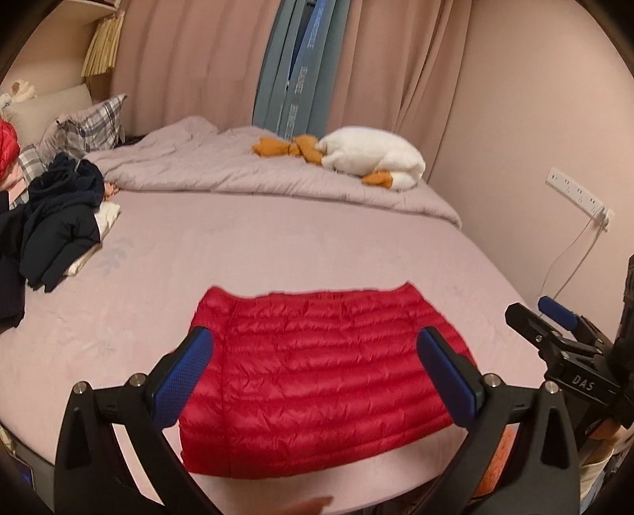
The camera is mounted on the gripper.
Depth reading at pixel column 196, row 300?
approx. 0.394 metres
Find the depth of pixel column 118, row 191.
approx. 0.633 metres
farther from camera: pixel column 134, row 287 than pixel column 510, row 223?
no
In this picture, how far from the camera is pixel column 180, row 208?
approx. 0.626 metres
